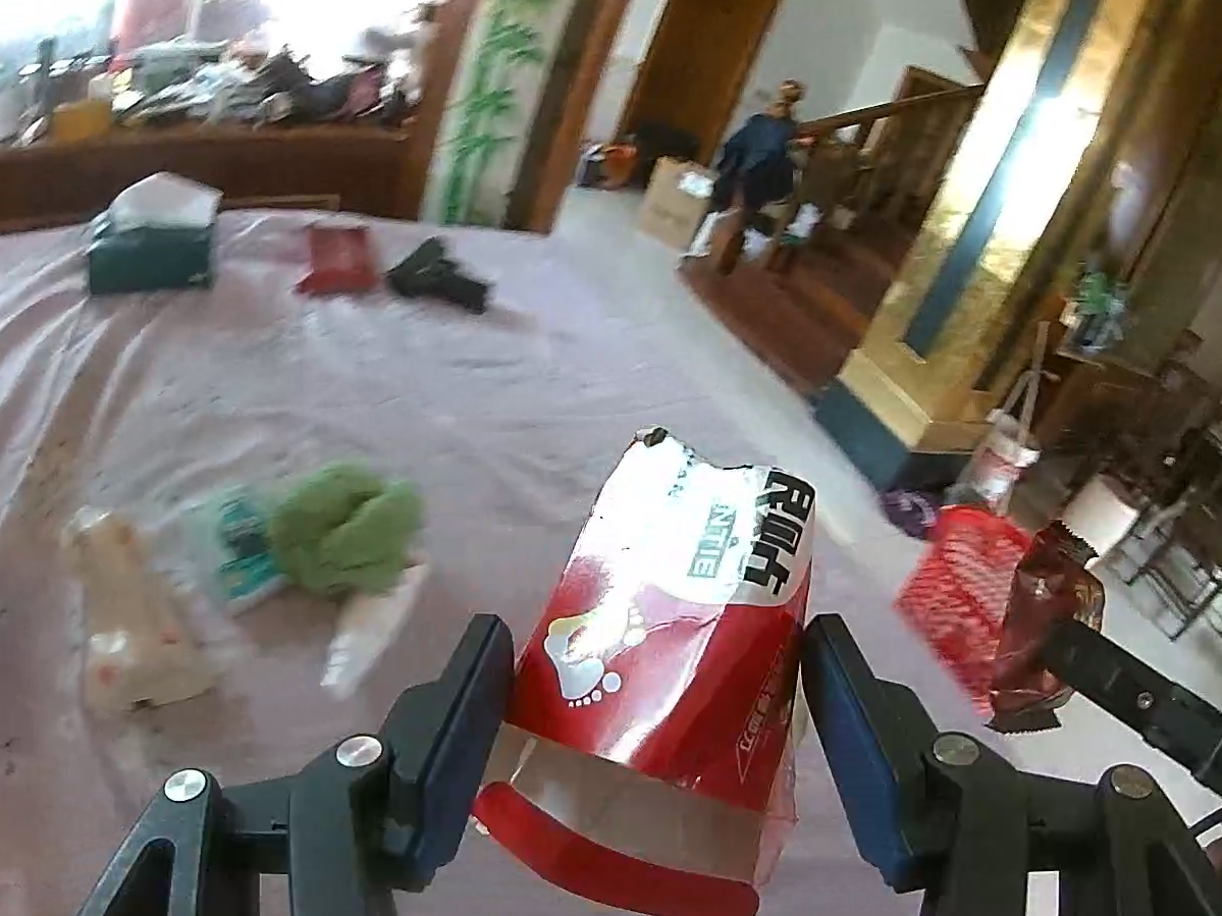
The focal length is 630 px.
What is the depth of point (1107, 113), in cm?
134.9
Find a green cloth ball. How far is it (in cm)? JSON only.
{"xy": [342, 534], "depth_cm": 27.7}
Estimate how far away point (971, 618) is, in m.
0.461
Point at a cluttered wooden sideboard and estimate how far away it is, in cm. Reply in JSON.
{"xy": [331, 170], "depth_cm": 78.7}
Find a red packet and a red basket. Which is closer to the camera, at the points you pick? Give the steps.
Red packet: at (642, 759), depth ≈ 8.7 cm
Red basket: at (954, 598), depth ≈ 47.5 cm
Compare the depths: 8.7 < 47.5
Closer to the camera: red packet
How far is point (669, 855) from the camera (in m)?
0.090
